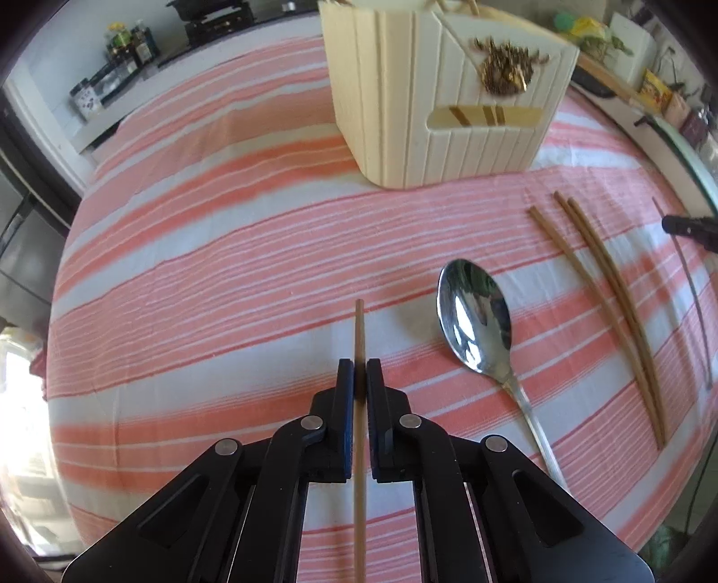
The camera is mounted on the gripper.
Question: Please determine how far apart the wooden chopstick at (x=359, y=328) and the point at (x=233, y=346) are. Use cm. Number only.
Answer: 7.3

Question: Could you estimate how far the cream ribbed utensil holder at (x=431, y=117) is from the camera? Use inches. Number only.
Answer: 4.7

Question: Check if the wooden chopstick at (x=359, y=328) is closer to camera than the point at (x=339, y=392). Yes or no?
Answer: No.

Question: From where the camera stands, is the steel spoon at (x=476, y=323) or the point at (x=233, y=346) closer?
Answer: steel spoon at (x=476, y=323)

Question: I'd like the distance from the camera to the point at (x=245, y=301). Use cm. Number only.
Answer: 15.5

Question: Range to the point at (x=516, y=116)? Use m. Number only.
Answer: 0.121

